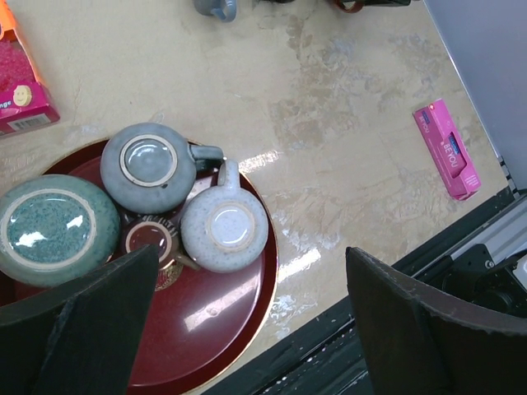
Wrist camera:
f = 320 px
Q: which way sideways does the white speckled mug at pixel (224, 221) need to go in the picture to line up with the gripper?
A: Right
Q: In the wrist camera image, does the white speckled mug at pixel (224, 221) need to be moved right or left to be at the teal bowl at pixel (59, 222)?
A: Left
Q: To head to the white speckled mug at pixel (224, 221), should the red tray at pixel (207, 317) move down or up in the image?
A: Up
Q: The teal bowl at pixel (59, 222) stays where it is. Does the red tray at pixel (207, 317) need to move up or down in the image to get there?
A: Up
Q: From the camera's view, does the red tray at pixel (207, 317) sit to the right or to the left of the teal bowl at pixel (59, 222)?
A: Right
Q: Would going 20 centimetres forward leave the gripper's fingertips short of the teal bowl at pixel (59, 222)?
A: No
